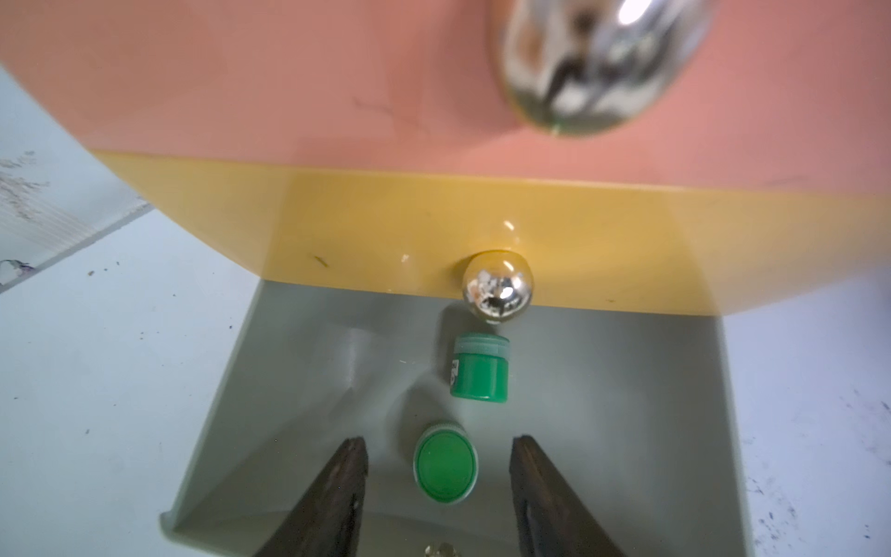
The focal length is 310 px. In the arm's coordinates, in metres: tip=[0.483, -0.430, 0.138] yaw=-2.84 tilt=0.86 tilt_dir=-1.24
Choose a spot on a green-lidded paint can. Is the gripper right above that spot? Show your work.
Green-lidded paint can: pixel (447, 461)
Spot straight below the gripper: (445, 434)
Offset right in the picture ≈ 0.001 m
Offset up in the picture ≈ -0.013 m
Picture right, in the arm's axes = (cos(yaw), sin(yaw)) = (cos(-2.84), sin(-2.84)) = (-0.955, -0.297)
Picture up, in the arm's axes = (-sin(yaw), cos(yaw)) = (0.297, -0.955)
Move = offset right × picture right + offset up × picture up = 0.001 × (-0.955, -0.297) + (-0.013) × (0.297, -0.955) = (-0.005, 0.012) m
Target = tip + move = (0.483, -0.430) + (-0.005, 0.012) = (0.478, -0.418) m
Distance to move = √((-0.005)² + 0.012²) = 0.013 m
Lined up (within 0.02 m)? 0.013 < 0.02, so yes
